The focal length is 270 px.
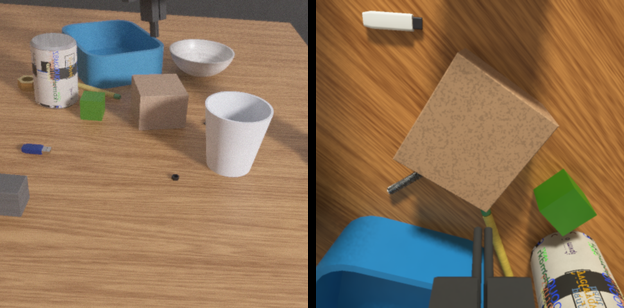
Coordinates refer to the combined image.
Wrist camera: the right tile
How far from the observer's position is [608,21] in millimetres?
196

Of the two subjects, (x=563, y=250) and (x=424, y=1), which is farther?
(x=563, y=250)

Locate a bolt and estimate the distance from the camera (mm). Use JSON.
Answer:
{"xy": [404, 183], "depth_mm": 254}

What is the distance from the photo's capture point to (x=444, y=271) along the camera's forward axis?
24.3cm

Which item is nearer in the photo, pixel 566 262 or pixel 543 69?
pixel 543 69

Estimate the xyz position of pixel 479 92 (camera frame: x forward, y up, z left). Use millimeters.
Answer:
(164, 38, -6)

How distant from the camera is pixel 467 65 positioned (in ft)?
0.519

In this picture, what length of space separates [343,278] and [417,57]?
0.260 m

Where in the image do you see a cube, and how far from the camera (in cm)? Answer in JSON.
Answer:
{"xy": [563, 203], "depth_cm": 22.2}

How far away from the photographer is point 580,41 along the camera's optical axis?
0.203 m

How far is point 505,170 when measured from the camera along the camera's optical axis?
7.28 inches

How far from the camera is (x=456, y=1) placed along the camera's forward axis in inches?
7.83

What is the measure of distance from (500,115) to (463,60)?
4.0 cm

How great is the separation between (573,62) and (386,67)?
150mm

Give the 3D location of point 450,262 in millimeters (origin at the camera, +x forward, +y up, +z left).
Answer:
(255, -101, 17)

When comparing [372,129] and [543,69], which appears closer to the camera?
[543,69]

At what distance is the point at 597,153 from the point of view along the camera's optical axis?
24.0 cm

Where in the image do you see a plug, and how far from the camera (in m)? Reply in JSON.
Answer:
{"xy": [391, 21], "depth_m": 0.201}

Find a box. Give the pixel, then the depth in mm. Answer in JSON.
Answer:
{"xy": [476, 132], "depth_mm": 175}

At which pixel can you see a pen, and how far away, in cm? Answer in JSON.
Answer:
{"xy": [497, 243], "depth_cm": 27.7}

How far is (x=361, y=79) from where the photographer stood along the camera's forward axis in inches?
8.94

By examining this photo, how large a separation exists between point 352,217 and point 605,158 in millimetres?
256

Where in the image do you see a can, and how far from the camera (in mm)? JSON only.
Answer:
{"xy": [572, 273], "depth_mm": 224}
